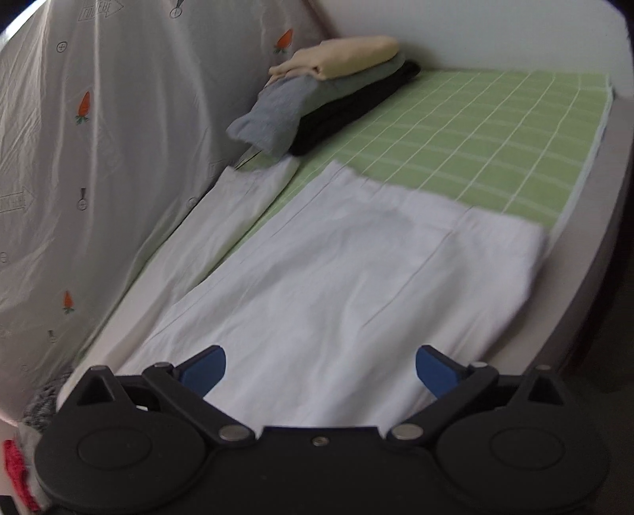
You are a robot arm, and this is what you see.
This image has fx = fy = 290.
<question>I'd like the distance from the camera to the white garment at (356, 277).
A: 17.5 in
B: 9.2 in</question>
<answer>B</answer>
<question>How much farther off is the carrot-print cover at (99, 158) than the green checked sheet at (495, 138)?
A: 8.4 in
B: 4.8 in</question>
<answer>A</answer>
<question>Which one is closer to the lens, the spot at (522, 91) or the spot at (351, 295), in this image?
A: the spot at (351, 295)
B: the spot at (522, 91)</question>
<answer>A</answer>
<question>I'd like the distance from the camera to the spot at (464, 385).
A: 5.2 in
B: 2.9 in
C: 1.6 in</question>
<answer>B</answer>
